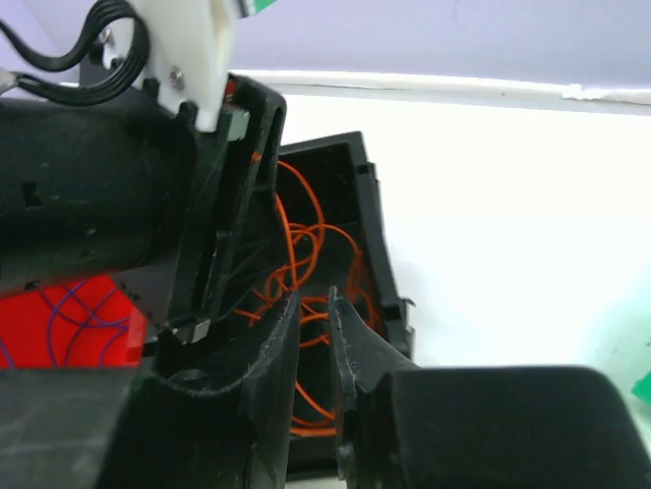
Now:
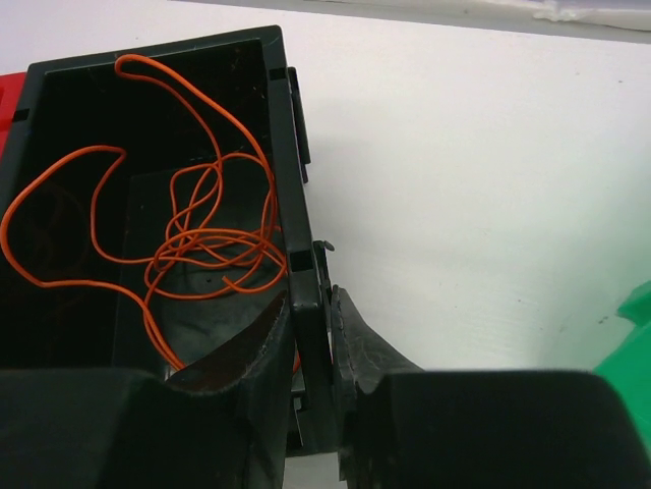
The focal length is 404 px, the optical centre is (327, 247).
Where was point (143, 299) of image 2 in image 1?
hidden
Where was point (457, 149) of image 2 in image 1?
[508, 206]
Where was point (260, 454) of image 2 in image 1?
on the gripper
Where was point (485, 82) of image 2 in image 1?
[526, 151]
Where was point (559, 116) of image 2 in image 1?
[593, 177]
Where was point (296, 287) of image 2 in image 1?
moved
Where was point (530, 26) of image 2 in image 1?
[559, 105]
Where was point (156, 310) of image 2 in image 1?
hidden
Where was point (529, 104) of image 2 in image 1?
[566, 168]
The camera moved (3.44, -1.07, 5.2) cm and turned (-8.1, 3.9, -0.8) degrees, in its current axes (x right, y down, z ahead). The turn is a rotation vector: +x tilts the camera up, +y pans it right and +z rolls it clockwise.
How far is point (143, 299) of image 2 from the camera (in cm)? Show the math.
Match in image 1: hidden, so can't triangulate
Estimated depth ≈ 20.6 cm
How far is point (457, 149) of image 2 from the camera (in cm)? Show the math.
Match in image 1: (508, 206)
Lens distortion: small
Corrected for the turn = (508, 206) rotated by (8.1, -3.9, 0.8) degrees = (481, 151)
Shift in x = 481 − 457 = 24 px
Pixels from centre = 481 − 327 = 154 px
Depth = (focal length × move right − pixels from centre × move ahead) / shift = (404 × 3.44 − 154 × 5.2) / 24 = (1389.76 − 800.8) / 24 = 588.96 / 24 = 24.5 cm
